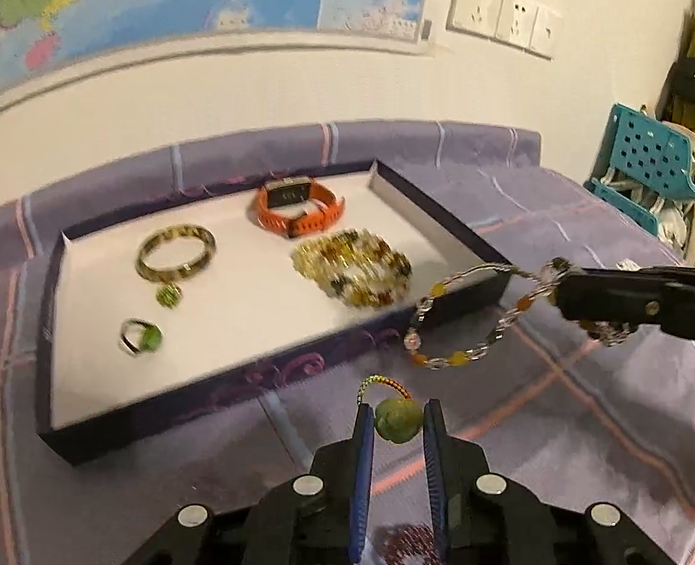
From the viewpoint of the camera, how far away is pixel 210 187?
0.961 feet

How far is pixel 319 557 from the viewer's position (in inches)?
2.45

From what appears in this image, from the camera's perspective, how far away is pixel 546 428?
176 millimetres

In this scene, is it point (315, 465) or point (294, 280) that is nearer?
point (315, 465)

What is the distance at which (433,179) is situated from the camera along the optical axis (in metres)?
0.41

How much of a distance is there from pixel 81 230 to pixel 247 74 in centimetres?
21.7

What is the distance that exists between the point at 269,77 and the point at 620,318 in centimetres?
37.6

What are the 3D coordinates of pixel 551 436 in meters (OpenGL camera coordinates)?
(0.112, -0.084, -0.172)

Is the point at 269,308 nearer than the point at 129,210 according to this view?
Yes

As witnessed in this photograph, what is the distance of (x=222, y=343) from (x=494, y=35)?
526 millimetres

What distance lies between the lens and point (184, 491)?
139 mm

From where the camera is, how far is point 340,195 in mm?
349

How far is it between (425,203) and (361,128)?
0.17 meters

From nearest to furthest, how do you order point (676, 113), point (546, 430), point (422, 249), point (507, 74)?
point (546, 430) → point (422, 249) → point (507, 74) → point (676, 113)

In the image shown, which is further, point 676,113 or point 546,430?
point 676,113

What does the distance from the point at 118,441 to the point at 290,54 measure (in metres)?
0.37

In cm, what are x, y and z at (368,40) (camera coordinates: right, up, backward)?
(1.4, 28.0, -36.6)

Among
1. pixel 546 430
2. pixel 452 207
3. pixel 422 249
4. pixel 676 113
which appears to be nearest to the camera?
pixel 546 430

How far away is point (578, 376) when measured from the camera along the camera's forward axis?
0.675 ft

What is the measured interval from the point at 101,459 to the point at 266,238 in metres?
0.20

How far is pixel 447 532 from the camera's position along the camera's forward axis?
6.3cm

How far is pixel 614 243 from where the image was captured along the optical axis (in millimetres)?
361

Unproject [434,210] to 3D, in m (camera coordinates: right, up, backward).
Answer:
(0.072, 0.061, -0.303)
